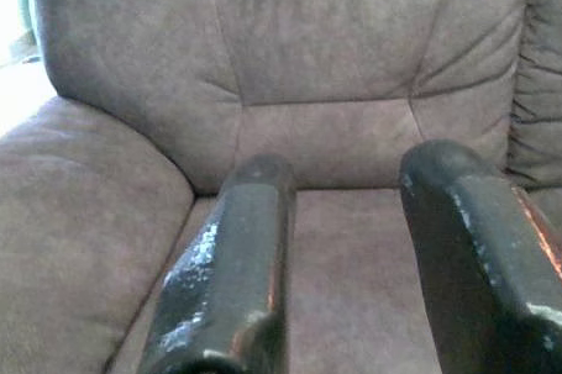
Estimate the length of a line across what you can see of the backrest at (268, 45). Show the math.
Physical size ≈ 64.6 cm
Edges: (42, 45), (518, 45)
Size in the image = 518 − 42 = 476 px
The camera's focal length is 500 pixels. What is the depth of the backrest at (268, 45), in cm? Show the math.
Depth = focal length × physical size ÷ size in the image = 500 × 64.6 ÷ 476 = 67.9 cm
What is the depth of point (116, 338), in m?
0.488
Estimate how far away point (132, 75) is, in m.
0.673
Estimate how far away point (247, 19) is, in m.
0.654
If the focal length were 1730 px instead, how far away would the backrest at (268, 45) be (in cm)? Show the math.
Depth = focal length × physical size ÷ size in the image = 1730 × 64.6 ÷ 476 = 234.8 cm
